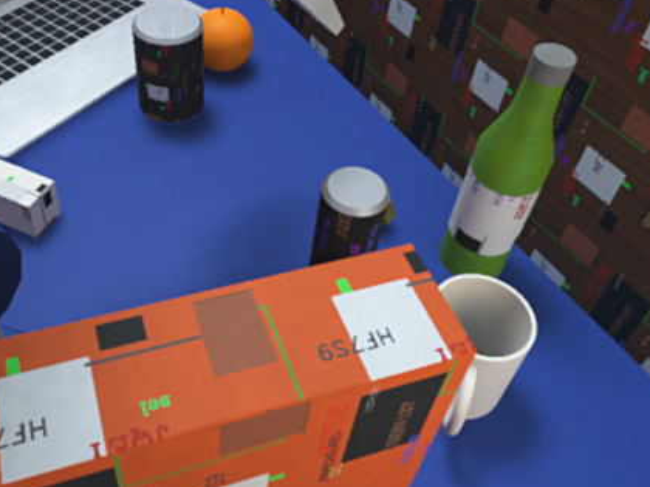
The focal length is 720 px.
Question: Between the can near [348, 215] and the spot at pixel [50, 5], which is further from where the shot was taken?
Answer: The spot at pixel [50, 5].

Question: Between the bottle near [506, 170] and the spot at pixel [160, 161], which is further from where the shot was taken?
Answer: The spot at pixel [160, 161].

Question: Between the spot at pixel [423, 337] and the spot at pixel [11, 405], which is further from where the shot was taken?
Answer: The spot at pixel [423, 337].

